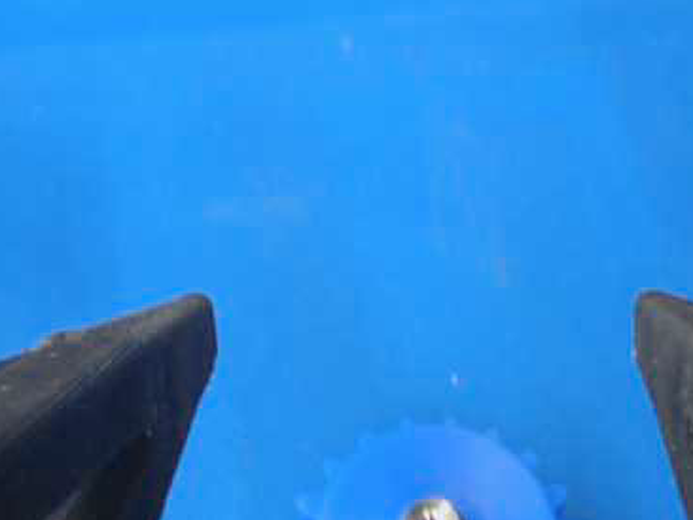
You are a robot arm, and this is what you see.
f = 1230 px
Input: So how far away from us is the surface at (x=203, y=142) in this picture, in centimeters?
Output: 35.3 cm
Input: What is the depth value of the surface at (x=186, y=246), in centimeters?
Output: 33.3 cm
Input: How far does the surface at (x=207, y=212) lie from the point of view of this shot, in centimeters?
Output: 33.9 cm
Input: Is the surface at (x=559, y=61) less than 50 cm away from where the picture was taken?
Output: yes
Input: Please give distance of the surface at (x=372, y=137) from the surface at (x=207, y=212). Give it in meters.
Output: 0.052 m
